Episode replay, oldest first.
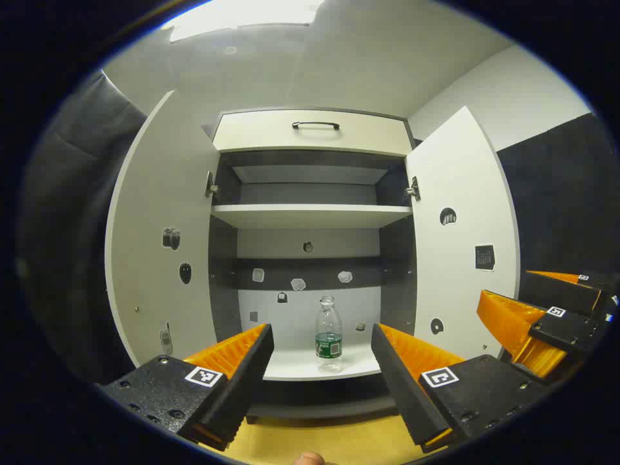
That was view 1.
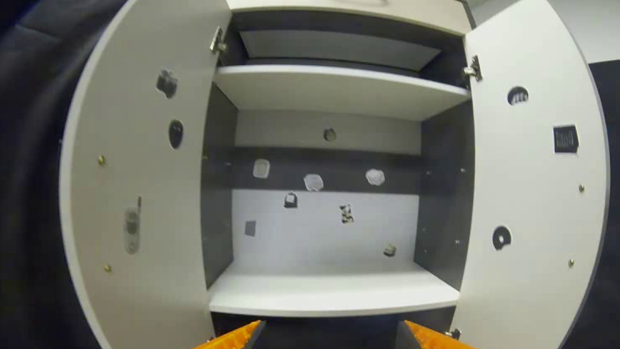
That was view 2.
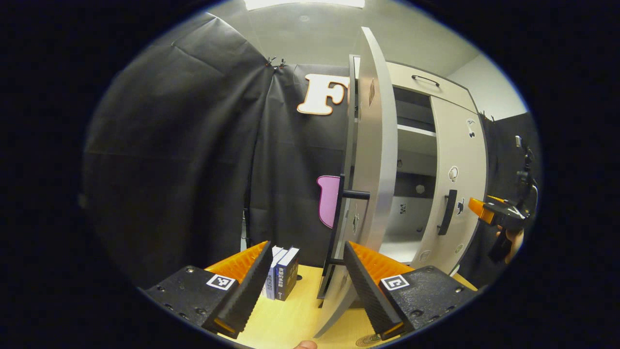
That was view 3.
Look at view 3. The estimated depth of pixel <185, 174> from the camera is thirty-five centimetres.
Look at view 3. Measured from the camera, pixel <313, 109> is sixty-nine centimetres away.
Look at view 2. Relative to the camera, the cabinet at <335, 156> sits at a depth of sixty-five centimetres.
